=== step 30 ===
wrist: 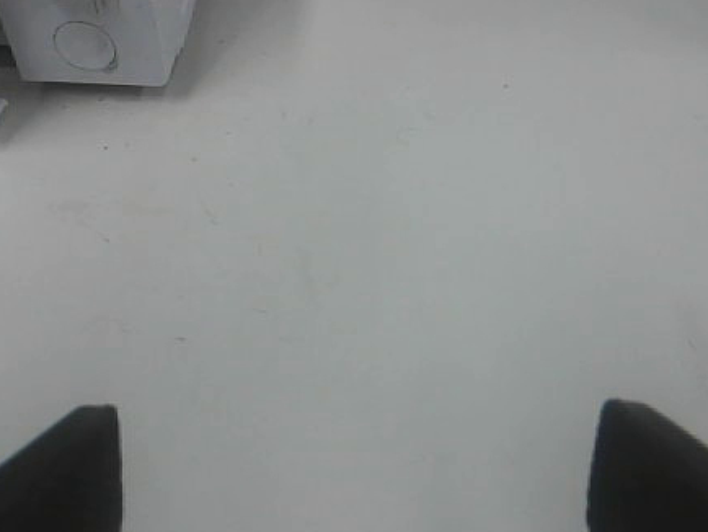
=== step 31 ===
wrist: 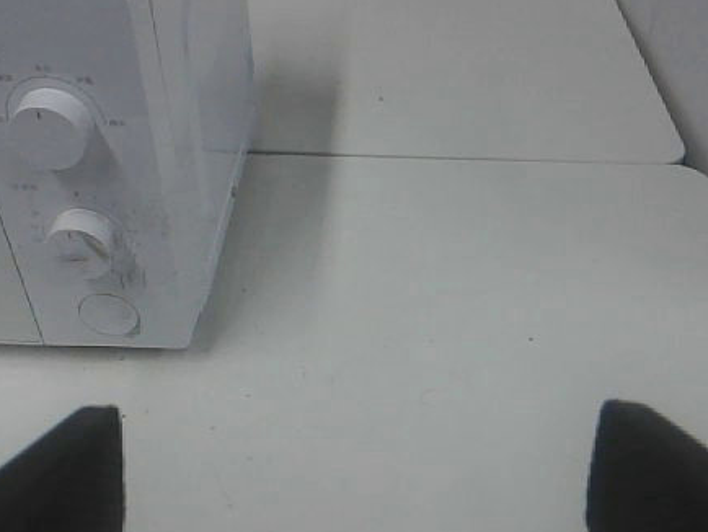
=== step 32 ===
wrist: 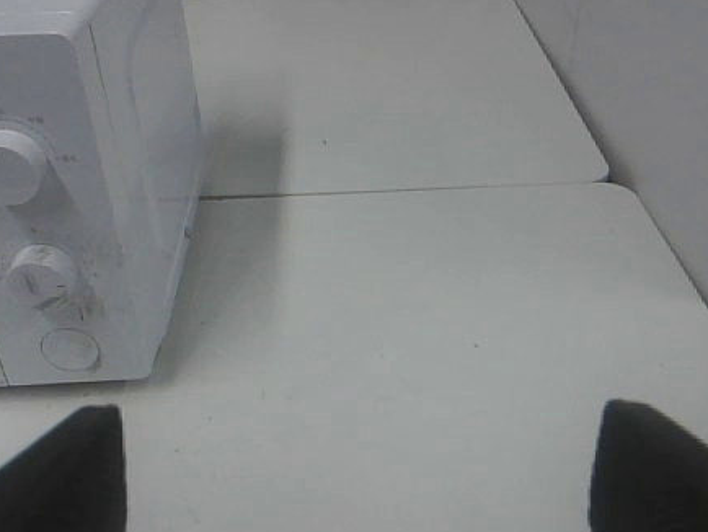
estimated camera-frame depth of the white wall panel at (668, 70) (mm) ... 667
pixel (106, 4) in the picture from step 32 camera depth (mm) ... 462
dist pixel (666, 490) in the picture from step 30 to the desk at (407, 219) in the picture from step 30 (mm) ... 381
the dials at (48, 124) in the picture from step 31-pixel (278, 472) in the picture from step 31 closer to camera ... dials at (48, 124) in the picture from step 31
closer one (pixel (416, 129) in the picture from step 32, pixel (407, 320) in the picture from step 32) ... pixel (407, 320) in the picture from step 32
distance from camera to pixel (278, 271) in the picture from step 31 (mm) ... 598
